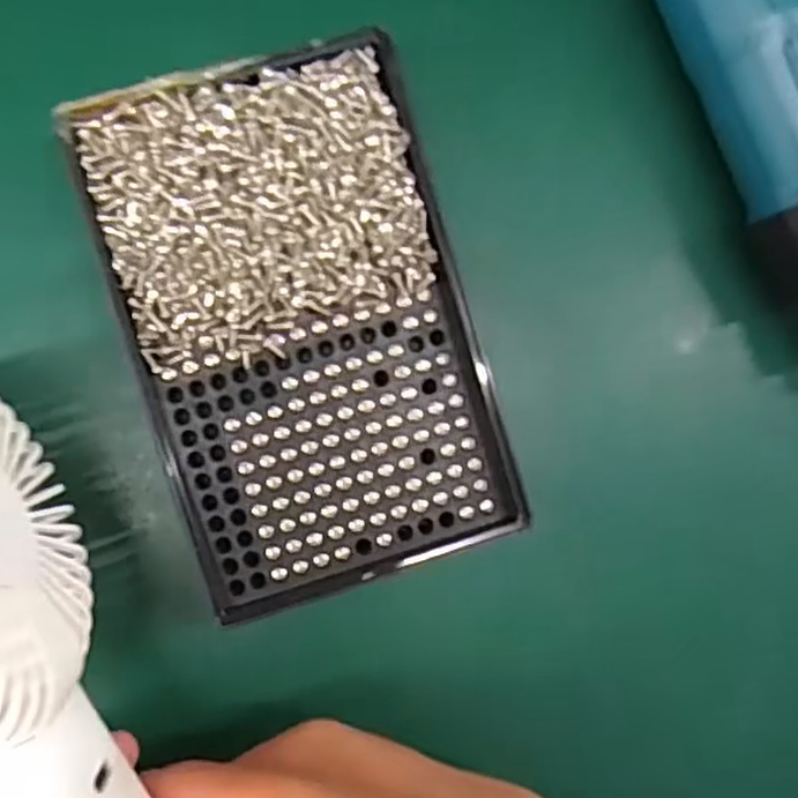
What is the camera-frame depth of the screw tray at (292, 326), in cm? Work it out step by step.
Edge pixels: (218, 65), (378, 576)
True size across the line of sight ≈ 14.2 cm
Size in pixels = sqrt((378 - 218)^2 + (576 - 65)^2) = 535 px
Focal length ≈ 820 px
Distance from the camera = focal length * true size / size in pixels = 820 * 14.2 / 535 = 21.8 cm
